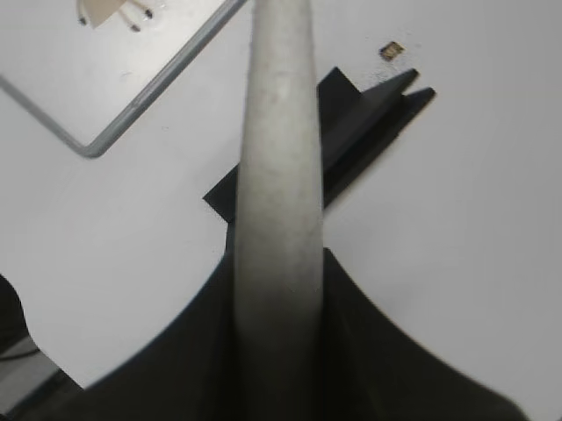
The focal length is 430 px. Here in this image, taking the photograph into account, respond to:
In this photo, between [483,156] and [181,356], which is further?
[483,156]

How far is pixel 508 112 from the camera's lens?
0.378 metres

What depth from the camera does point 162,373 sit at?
66 mm

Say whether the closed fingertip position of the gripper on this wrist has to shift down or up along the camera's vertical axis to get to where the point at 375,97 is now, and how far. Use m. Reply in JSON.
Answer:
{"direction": "up", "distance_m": 0.088}

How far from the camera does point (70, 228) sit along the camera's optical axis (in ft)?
1.172

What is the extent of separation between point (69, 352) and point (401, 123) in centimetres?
32.7

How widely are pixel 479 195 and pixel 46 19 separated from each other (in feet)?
1.260

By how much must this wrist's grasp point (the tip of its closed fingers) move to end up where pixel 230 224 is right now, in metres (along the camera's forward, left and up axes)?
(0.246, 0.044, 0.000)

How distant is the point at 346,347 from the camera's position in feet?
0.242

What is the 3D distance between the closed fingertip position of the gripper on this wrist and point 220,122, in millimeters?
258

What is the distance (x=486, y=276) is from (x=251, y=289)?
364mm

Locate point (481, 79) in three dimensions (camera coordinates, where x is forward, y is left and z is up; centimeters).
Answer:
(37.3, -17.1, 9.9)

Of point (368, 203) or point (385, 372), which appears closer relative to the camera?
point (385, 372)

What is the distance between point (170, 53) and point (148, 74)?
0.024 meters

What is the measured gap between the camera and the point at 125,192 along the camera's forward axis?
1.176ft

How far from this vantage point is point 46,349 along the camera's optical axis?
36.7 centimetres

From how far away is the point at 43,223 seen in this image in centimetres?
35.5

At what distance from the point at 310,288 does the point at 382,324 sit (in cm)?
1.6

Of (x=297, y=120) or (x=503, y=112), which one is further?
(x=503, y=112)

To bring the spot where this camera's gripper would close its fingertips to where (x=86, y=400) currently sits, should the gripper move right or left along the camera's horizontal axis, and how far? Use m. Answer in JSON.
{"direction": "left", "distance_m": 0.025}

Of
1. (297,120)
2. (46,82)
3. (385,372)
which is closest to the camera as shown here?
(385,372)

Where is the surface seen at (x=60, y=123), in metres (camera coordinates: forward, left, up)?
(0.343, 0.176, 0.056)

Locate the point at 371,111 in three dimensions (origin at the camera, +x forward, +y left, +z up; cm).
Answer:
(25.3, -5.2, 4.8)

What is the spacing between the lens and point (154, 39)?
0.342m

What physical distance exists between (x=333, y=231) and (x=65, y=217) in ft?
0.735

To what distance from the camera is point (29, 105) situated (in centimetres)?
34.0

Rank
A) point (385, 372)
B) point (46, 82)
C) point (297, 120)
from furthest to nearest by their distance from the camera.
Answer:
1. point (46, 82)
2. point (297, 120)
3. point (385, 372)
